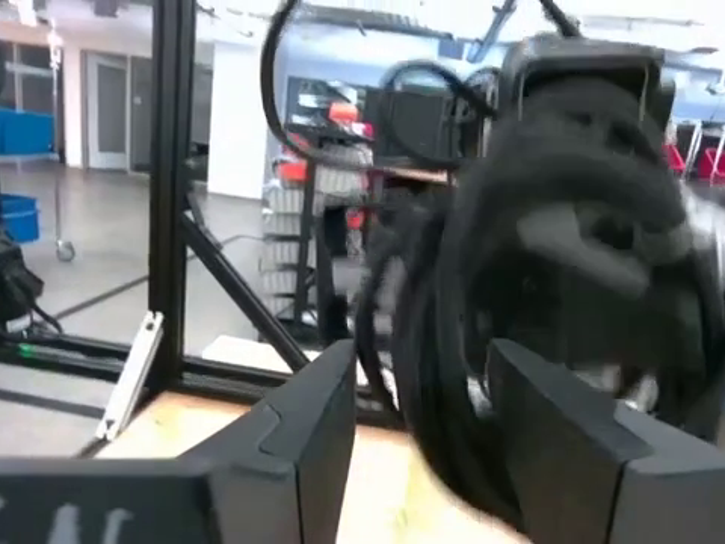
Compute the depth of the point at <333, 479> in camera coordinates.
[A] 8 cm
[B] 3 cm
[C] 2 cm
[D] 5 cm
A

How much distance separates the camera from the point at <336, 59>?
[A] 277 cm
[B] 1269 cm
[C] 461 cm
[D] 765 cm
C

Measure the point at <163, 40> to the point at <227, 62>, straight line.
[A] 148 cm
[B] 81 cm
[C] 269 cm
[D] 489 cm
D

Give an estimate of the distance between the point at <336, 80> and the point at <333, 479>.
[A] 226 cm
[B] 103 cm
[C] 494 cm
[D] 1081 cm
C

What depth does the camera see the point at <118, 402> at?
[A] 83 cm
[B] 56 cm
B

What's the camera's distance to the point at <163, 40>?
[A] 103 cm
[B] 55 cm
B

